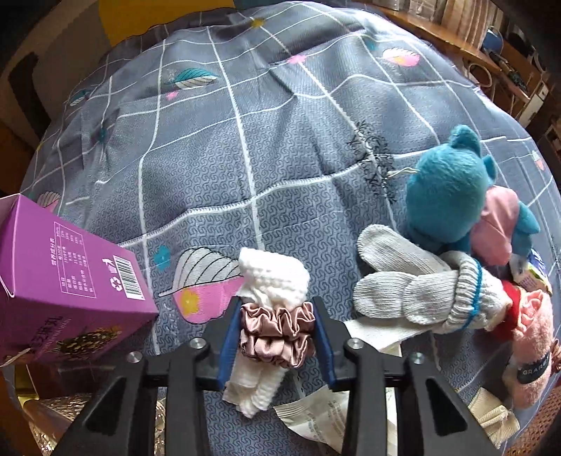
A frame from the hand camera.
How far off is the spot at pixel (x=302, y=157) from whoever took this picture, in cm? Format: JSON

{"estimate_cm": 16.4}

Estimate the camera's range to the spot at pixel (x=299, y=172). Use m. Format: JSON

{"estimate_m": 0.161}

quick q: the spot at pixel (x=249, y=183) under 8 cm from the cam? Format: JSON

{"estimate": false}

